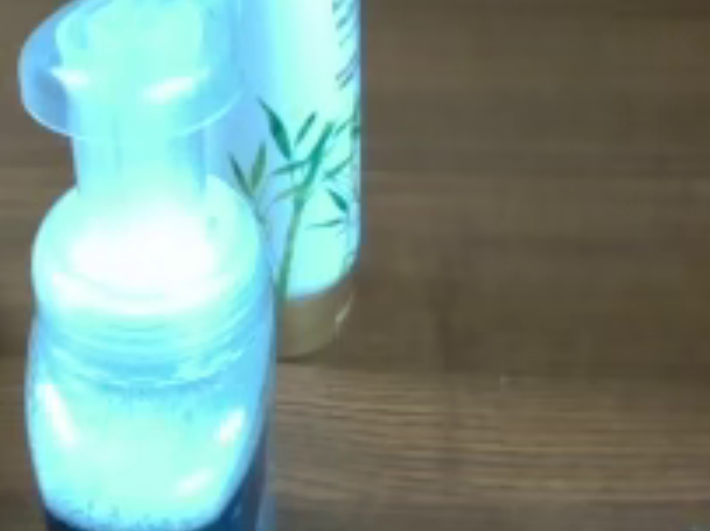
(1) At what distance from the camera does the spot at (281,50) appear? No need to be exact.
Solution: roughly 27 cm
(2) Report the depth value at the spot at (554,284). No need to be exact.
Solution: roughly 38 cm
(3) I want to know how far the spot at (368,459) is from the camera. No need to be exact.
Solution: roughly 33 cm
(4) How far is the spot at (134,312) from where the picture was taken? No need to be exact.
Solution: roughly 18 cm
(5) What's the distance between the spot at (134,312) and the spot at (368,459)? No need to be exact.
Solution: roughly 16 cm
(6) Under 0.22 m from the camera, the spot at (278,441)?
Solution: no
